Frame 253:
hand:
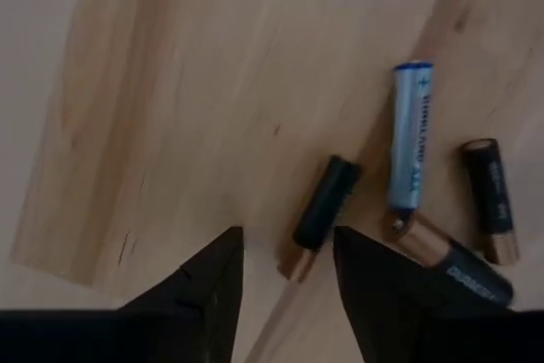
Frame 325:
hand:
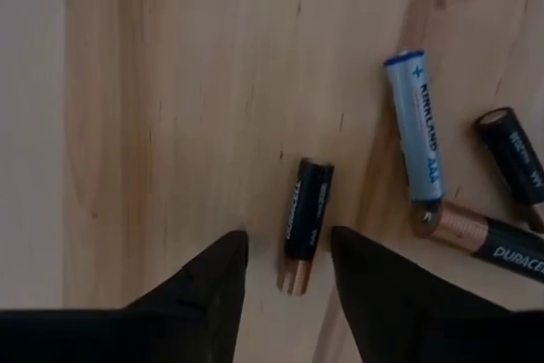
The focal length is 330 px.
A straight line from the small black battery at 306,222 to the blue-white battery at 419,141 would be 4.0 cm long.
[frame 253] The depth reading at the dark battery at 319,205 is 10.2 cm.
